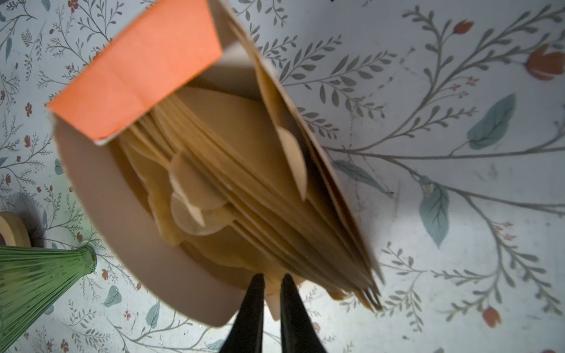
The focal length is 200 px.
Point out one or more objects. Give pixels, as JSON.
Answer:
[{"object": "coffee filters", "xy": [244, 170]}]

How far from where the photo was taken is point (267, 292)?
0.105 m

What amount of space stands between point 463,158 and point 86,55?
358mm

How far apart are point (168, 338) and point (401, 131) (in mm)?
265

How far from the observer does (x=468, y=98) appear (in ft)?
0.372

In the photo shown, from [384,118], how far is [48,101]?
0.378m

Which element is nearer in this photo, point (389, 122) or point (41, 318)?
point (389, 122)

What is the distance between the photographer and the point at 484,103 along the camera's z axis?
0.111m

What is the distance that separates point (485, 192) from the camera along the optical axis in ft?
0.367

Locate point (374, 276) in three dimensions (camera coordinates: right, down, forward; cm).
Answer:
(6.8, 6.5, 13.2)

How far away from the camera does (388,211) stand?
0.128 metres

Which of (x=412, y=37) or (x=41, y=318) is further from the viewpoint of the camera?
(x=41, y=318)

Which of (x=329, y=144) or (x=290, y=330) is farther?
(x=329, y=144)

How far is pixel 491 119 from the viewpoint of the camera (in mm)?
110

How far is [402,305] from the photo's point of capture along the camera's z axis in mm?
127

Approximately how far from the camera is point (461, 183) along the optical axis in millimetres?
115

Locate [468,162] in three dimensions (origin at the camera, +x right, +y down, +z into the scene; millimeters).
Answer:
(113, -5, 114)

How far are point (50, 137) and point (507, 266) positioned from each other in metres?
0.445
